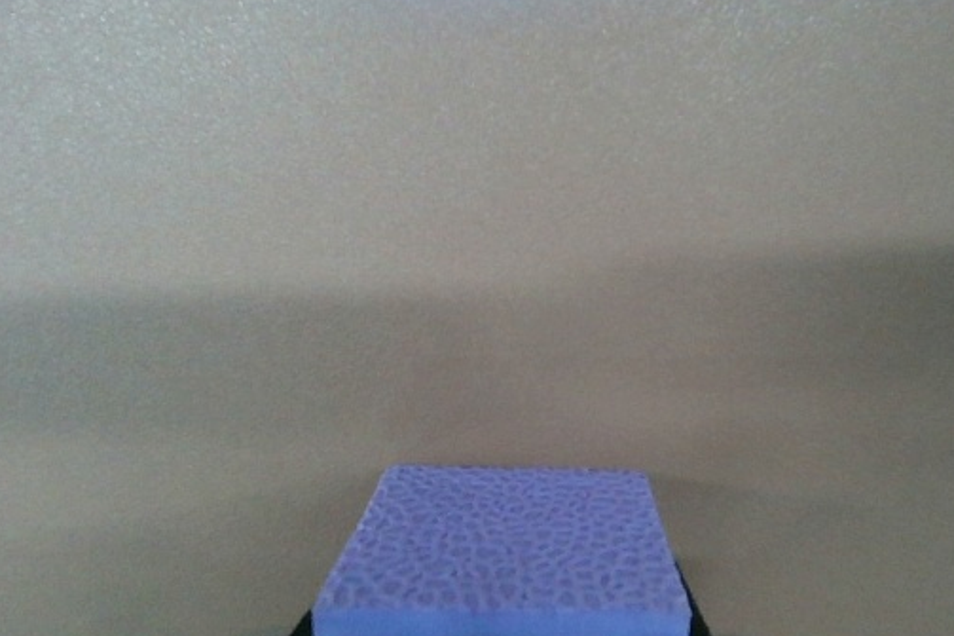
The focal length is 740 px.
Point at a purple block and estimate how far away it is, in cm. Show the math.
Pixel: (501, 612)
Edge pixels: (313, 624), (687, 624)
Size in the image = 687 - 313 = 374 px
True size ~ 5.7 cm
Distance = focal length * true size / size in the image = 740 * 5.7 / 374 = 11.3 cm
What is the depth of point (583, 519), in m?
0.14
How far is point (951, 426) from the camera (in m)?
0.16
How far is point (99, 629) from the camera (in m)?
0.17
